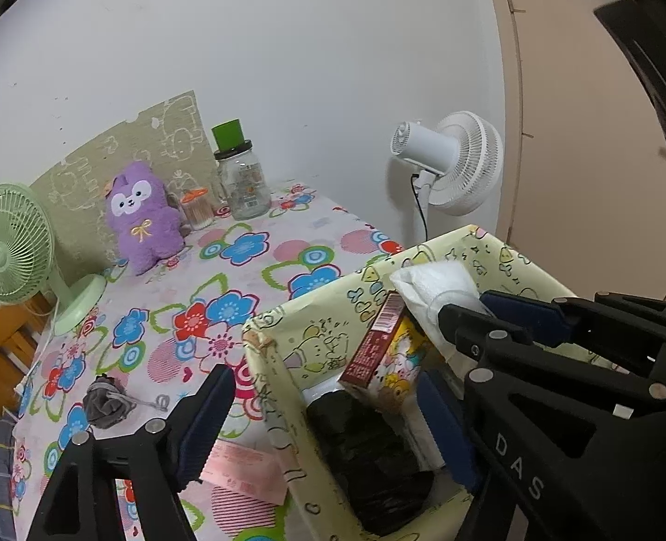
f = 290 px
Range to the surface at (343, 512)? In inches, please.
That's 4.1 in.
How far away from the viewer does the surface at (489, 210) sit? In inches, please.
Maybe 43.7 in.
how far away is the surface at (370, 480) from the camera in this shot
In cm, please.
13.1 cm from the camera.
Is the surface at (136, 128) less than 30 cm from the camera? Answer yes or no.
no
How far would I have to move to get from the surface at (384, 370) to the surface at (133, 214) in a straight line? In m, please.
About 0.502 m apart.
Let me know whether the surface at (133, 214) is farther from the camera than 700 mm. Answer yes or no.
no
